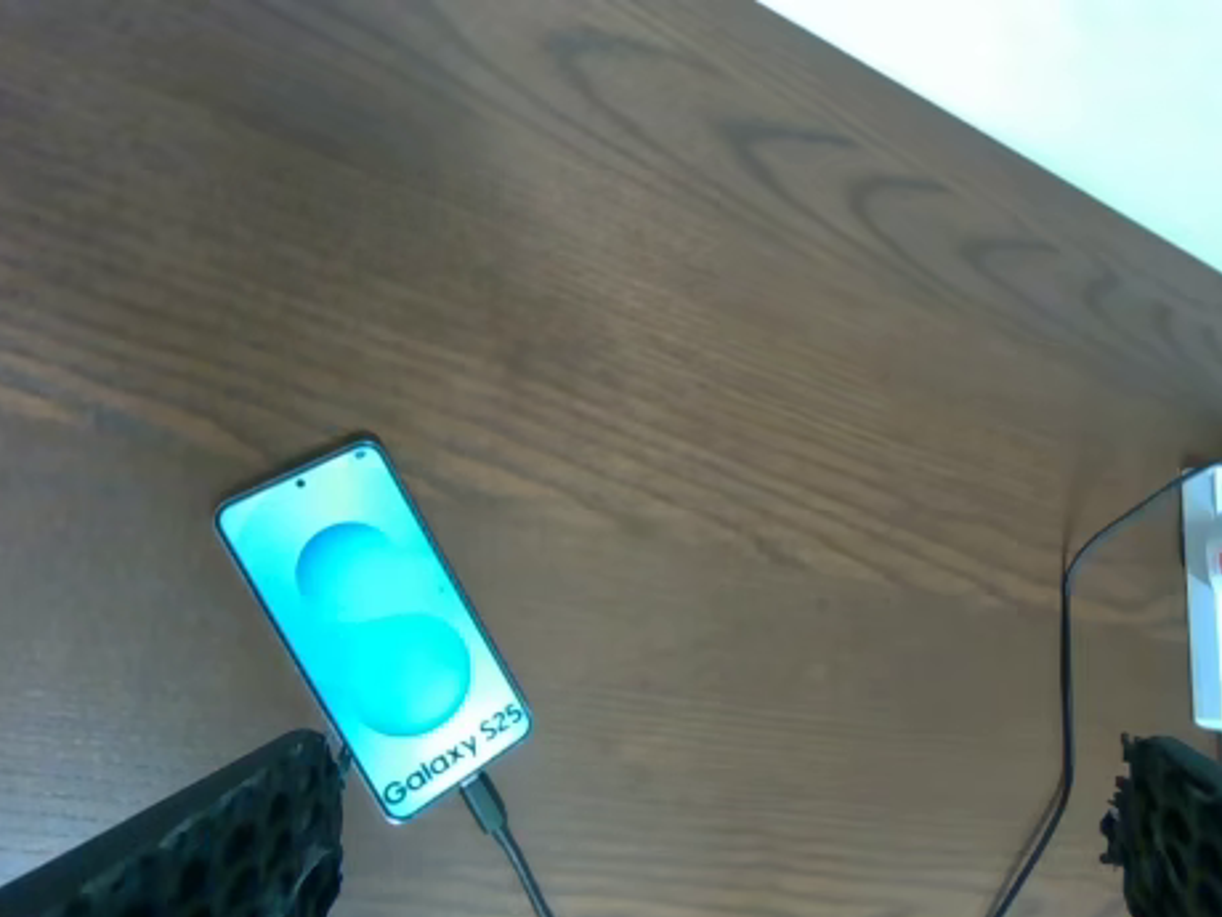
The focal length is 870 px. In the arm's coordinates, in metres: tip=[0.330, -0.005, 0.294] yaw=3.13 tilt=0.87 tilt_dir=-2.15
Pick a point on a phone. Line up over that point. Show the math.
Phone: at (322, 530)
Spot straight below the gripper: (315, 716)
Offset right in the image ≈ -0.007 m
Offset up in the image ≈ 0.073 m
Image right, in the arm's axes = (cos(yaw), sin(yaw)) = (cos(3.13), sin(3.13)) = (-1.000, 0.012)
Image up, in the arm's axes = (-sin(yaw), cos(yaw)) = (-0.012, -1.000)
Move = offset right × image right + offset up × image up = -0.007 × (-1.000, 0.012) + 0.073 × (-0.012, -1.000) = (0.006, -0.073) m
Target = tip + move = (0.330, -0.005) + (0.006, -0.073) = (0.336, -0.078) m
Distance to move = √(0.006² + (-0.073)²) = 0.073 m
Lined up already (within 0.02 m)? 0.073 ≥ 0.02, so no
